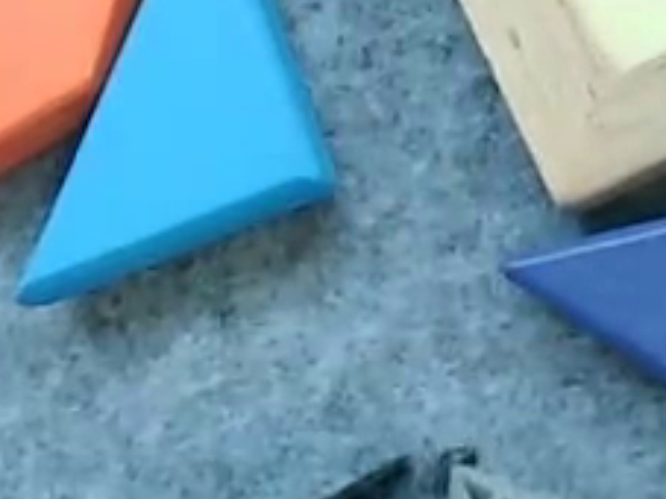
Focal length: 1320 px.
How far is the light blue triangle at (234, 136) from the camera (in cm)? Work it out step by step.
True size ≈ 2.6 cm
Edge pixels: (107, 81), (335, 181)
Size in the image = √((335 − 107)² + (181 − 81)²) = 249 px
Depth = focal length × true size / size in the image = 1320 × 2.6 / 249 = 13.8 cm
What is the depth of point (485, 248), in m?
0.14
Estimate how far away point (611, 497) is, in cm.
13.2
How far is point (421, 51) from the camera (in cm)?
13.7
